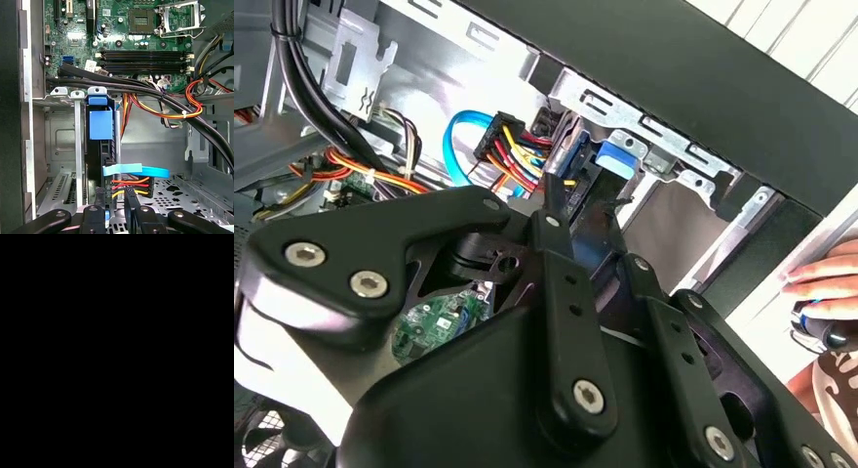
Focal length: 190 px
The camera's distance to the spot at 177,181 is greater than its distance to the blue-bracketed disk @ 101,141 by 150 millimetres.
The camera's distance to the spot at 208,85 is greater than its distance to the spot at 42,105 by 51 millimetres.
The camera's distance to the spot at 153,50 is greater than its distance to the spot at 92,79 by 80 millimetres.
